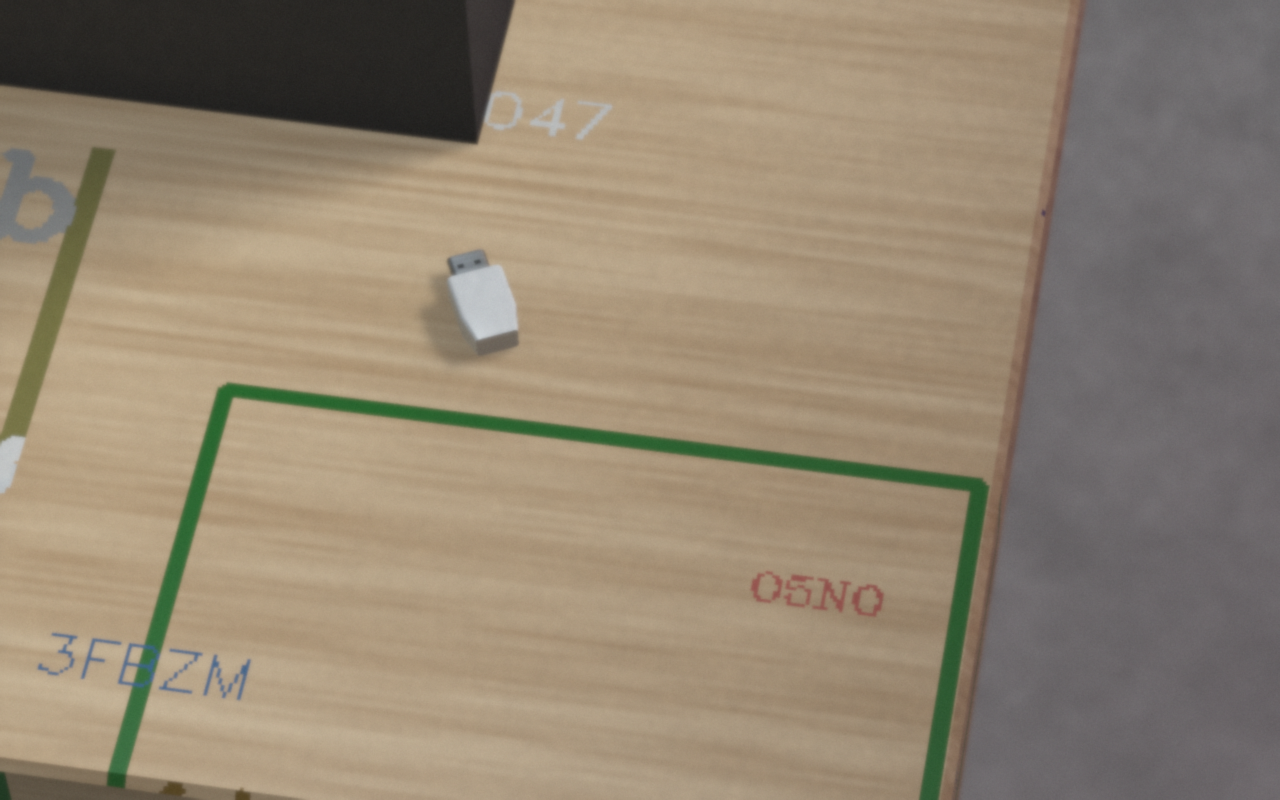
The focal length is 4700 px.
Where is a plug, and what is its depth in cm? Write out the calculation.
Pixel: (482, 303)
Edges: (454, 312), (510, 291)
Span in the image = sqrt((510 - 454)^2 + (312 - 291)^2) = 60 px
True span ≈ 1.2 cm
Distance = focal length * true span / span in the image = 4700 * 1.2 / 60 = 94.0 cm
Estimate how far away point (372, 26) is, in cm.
97.7
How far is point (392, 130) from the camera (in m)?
1.00
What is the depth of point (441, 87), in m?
0.99
